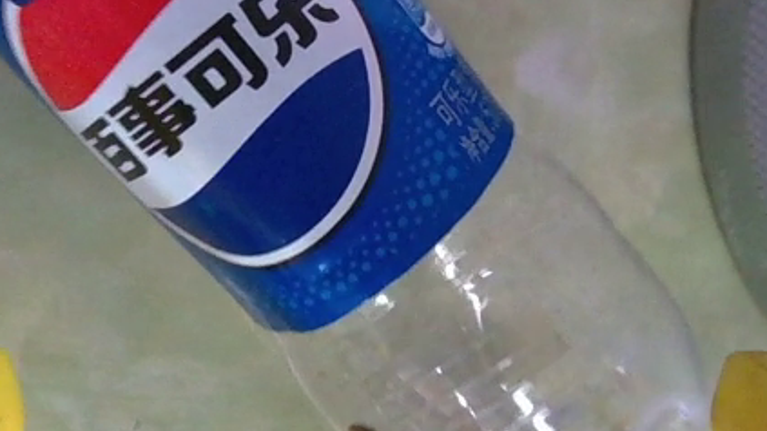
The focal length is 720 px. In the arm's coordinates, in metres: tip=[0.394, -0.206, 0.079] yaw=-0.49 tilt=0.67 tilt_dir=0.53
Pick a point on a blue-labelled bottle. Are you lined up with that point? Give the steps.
Blue-labelled bottle: at (211, 46)
Going straight down, the gripper lands at: (256, 270)
Offset right in the picture ≈ -0.022 m
Offset up in the picture ≈ 0.038 m
Picture right, in the arm's axes = (cos(yaw), sin(yaw)) = (cos(-0.49), sin(-0.49)) = (0.882, -0.471)
Picture up, in the arm's axes = (-sin(yaw), cos(yaw)) = (0.471, 0.882)
Move = offset right × picture right + offset up × picture up = -0.022 × (0.882, -0.471) + 0.038 × (0.471, 0.882) = (-0.002, 0.044) m
New position = tip + move = (0.394, -0.206) + (-0.002, 0.044) = (0.392, -0.162) m
Distance to move = √((-0.002)² + 0.044²) = 0.044 m
Lined up (within 0.02 m)? 0.044 ≥ 0.02, so no
